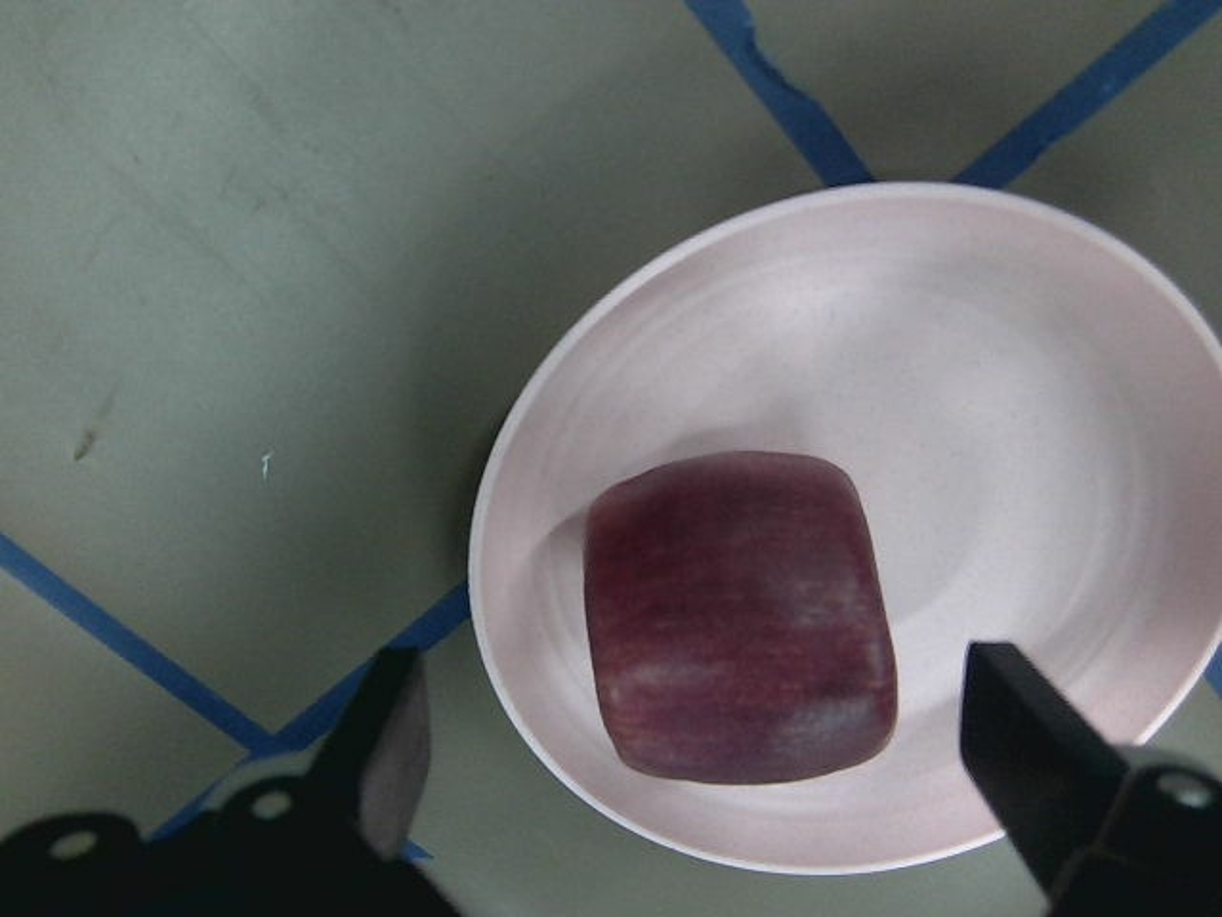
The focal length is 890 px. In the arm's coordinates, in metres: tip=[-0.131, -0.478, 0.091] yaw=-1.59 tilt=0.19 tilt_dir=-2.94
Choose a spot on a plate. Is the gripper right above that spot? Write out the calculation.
Plate: at (1007, 377)
Spot straight below the gripper: (684, 627)
Gap right in the image ≈ 0.089 m
Gap up in the image ≈ 0.027 m
Image right, in the arm's axes = (cos(yaw), sin(yaw)) = (cos(-1.59), sin(-1.59)) = (-0.019, -1.000)
Image up, in the arm's axes = (-sin(yaw), cos(yaw)) = (1.000, -0.019)
Move = gap right * image right + gap up * image up = 0.089 * (-0.019, -1.000) + 0.027 * (1.000, -0.019) = (0.025, -0.090) m
Goal = tip + move = (-0.131, -0.478) + (0.025, -0.090) = (-0.106, -0.568) m
Length of the move = sqrt(0.025^2 + (-0.090)^2) = 0.093 m
Lined up (within 0.02 m)? 0.093 >= 0.02, so no
